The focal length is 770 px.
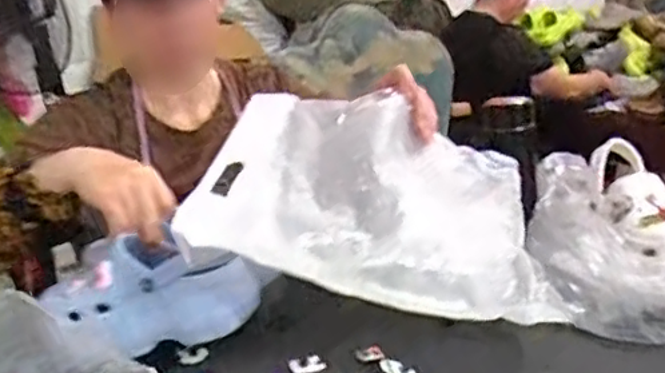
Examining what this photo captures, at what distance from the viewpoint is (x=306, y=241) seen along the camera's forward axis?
0.711m

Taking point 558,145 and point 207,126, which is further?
point 558,145

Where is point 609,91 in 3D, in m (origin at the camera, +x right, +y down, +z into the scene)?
(0.868, -0.297, 2.365)

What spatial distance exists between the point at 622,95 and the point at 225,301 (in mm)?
1893

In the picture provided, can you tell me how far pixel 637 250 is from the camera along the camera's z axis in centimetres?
76.2

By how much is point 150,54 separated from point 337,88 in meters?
0.636

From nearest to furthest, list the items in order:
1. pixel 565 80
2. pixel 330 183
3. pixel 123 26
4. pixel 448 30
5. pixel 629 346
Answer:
pixel 629 346 → pixel 330 183 → pixel 123 26 → pixel 565 80 → pixel 448 30

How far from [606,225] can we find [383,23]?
3.024ft

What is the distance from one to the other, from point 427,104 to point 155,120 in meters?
0.430

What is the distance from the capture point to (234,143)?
86.6 cm

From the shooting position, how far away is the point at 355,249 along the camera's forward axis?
70.0cm

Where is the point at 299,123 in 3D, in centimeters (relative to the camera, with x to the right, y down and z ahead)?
(-3.7, -7.1, 86.9)

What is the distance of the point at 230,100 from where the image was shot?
1145 mm

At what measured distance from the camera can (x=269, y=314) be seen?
2.754 ft

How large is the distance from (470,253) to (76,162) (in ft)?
1.370

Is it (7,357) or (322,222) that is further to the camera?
(322,222)

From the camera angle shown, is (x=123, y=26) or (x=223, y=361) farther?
(x=123, y=26)

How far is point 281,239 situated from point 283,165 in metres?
0.125

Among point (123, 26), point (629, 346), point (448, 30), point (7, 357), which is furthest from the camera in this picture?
point (448, 30)

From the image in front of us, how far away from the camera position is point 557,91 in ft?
8.092

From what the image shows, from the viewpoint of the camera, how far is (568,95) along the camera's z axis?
245.8 centimetres

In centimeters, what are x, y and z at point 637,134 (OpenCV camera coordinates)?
(93.7, -16.0, 231.3)

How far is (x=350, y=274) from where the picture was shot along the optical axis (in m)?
0.687
